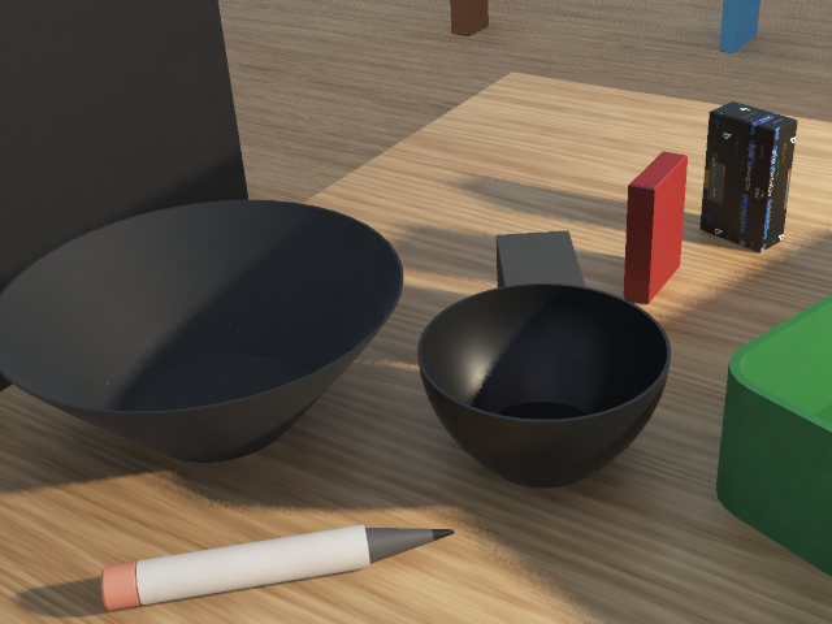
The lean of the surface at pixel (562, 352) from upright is 29°.
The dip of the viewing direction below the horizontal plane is 31°.
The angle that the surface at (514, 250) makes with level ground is 0°.
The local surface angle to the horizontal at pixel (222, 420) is 52°.
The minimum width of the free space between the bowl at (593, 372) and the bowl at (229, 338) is 14 millimeters.
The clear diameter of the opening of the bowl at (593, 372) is 87 millimeters.
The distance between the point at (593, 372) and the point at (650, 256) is 83 millimeters.
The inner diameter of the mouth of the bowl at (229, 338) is 155 millimeters.
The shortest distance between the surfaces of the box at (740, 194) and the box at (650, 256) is 37 millimeters.
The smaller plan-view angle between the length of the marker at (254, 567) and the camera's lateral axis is 10°.
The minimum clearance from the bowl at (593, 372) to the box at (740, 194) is 141 millimeters.
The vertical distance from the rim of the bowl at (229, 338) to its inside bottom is 53 millimeters.
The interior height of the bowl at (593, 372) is 43 millimeters.
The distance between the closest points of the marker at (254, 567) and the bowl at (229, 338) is 39 millimeters.
